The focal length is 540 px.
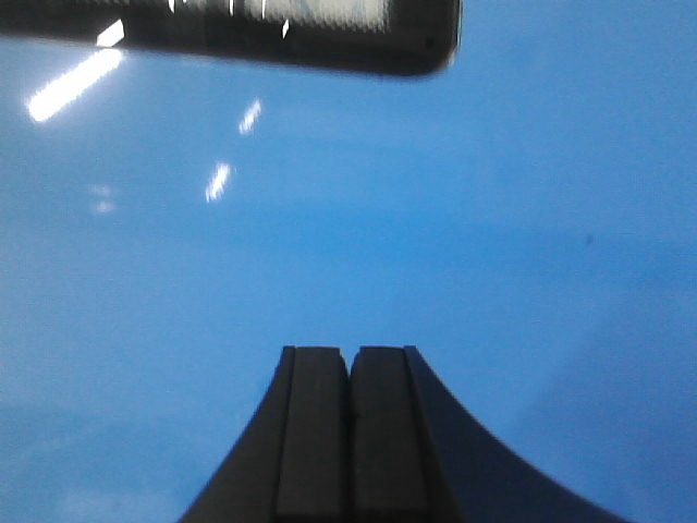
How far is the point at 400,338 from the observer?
0.762 feet

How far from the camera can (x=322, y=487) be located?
72 millimetres

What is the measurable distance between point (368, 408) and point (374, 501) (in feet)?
0.063

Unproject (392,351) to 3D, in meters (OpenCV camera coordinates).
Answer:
(0.009, 0.021, 0.108)

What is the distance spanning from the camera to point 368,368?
9.9 centimetres

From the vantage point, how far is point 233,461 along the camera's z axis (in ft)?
0.257

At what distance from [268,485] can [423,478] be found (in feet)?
0.068

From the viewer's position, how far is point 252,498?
70mm

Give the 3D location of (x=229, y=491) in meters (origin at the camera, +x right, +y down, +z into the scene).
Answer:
(-0.016, 0.033, 0.072)

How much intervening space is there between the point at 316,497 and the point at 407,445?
1.7 cm

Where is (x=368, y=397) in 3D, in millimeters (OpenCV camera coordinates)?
(4, 26, 92)

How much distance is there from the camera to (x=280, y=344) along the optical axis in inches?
9.44

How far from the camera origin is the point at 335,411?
0.284 feet

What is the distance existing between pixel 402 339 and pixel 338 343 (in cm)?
2.8

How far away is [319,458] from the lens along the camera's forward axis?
0.077 meters

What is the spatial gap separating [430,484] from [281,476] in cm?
2.0

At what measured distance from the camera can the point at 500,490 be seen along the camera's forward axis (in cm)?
6.9
